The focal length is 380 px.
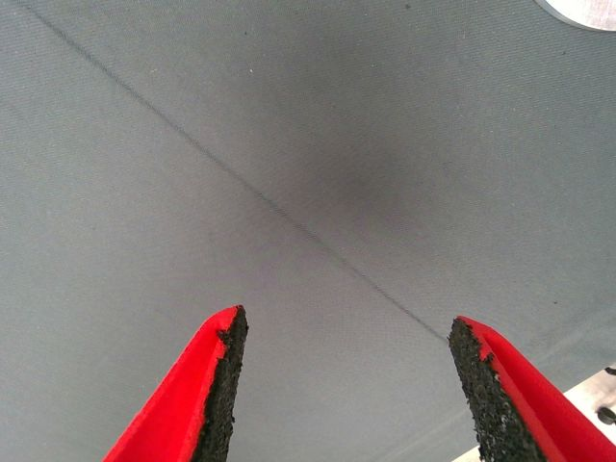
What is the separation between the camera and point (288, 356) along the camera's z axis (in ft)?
0.82

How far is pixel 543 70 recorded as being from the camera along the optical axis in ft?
0.58

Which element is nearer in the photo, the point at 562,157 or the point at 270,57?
the point at 270,57

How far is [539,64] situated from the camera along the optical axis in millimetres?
177

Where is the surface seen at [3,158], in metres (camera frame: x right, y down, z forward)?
(-0.154, -0.038, 0.183)

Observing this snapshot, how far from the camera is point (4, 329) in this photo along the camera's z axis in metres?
0.23

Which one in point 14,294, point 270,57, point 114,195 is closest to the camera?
point 270,57

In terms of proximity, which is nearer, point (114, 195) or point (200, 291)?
point (114, 195)

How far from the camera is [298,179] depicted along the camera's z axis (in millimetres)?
196

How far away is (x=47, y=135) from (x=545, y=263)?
0.929 ft

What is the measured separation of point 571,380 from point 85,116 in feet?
1.17

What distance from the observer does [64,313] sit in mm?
225

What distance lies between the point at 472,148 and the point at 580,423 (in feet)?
0.51

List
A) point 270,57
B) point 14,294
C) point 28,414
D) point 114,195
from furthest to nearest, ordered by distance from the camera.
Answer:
point 28,414, point 14,294, point 114,195, point 270,57

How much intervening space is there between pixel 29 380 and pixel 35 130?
0.17 metres

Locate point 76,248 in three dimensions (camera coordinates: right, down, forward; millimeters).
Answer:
(-133, 8, 207)

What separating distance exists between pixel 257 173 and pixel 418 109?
0.09 m

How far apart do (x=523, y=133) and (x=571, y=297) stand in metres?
0.12

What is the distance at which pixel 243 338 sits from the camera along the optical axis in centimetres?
9.2

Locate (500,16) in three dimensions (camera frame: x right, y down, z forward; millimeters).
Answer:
(84, -99, 167)

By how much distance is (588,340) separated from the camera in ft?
0.84

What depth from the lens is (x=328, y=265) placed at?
220 millimetres

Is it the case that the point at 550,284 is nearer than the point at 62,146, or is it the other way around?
the point at 62,146
